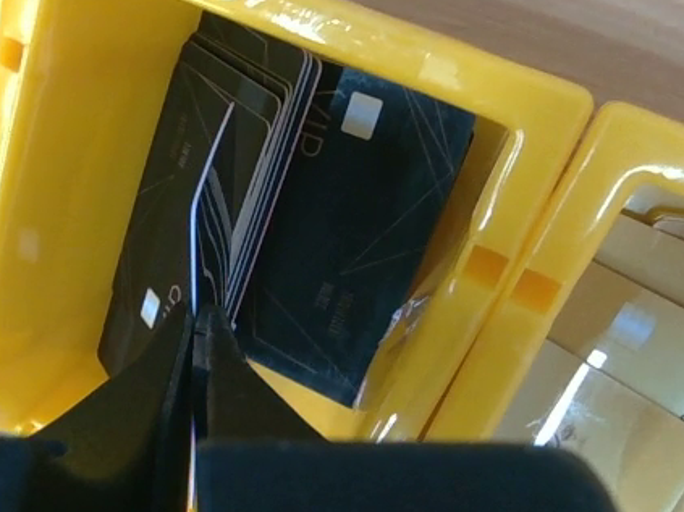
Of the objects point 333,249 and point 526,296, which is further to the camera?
point 333,249

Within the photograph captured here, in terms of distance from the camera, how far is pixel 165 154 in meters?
0.208

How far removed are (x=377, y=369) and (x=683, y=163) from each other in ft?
0.333

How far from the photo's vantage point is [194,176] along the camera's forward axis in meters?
0.201

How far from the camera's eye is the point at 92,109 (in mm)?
173

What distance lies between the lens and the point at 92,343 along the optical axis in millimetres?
239

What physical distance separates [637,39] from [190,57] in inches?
4.68

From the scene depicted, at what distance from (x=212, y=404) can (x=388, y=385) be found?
0.221 ft

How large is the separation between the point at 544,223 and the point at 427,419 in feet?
0.146

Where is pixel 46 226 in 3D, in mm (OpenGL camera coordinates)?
(-81, 8, -180)

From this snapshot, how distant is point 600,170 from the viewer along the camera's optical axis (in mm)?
122

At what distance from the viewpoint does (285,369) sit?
0.209 metres

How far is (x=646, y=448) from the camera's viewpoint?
19.4cm

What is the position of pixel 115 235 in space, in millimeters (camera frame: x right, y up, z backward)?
(-73, 7, -217)

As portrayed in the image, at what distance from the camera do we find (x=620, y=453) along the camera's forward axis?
19.7 cm

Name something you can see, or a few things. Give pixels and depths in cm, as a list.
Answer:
- black card (172, 218): 20.9 cm

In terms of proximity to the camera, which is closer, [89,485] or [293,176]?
[89,485]
